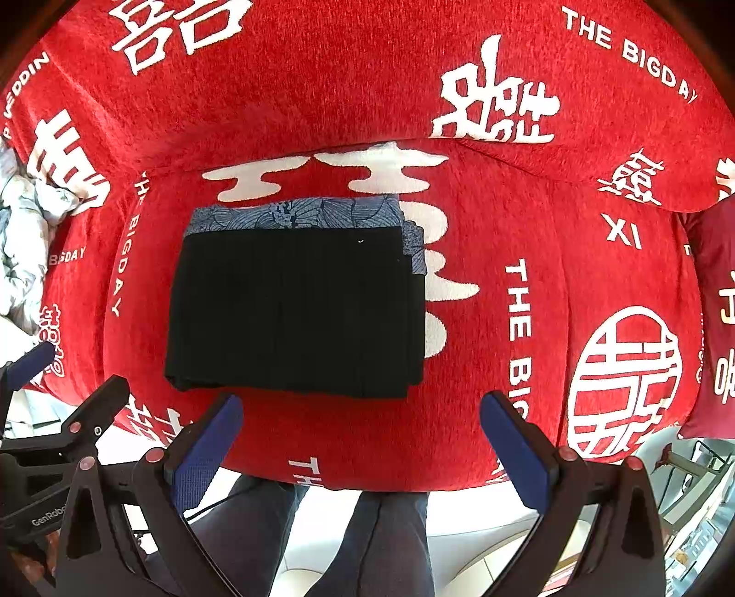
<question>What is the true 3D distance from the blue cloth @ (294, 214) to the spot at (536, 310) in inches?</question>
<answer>12.5 in</answer>
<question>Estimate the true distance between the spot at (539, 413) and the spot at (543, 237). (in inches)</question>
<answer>9.8 in</answer>
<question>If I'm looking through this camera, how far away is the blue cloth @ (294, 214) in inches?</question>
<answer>10.8 in</answer>
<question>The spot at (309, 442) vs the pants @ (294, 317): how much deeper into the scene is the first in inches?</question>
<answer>2.6 in</answer>
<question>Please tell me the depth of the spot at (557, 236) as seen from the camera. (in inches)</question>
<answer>13.4 in</answer>
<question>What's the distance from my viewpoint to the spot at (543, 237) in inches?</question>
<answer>13.3 in</answer>
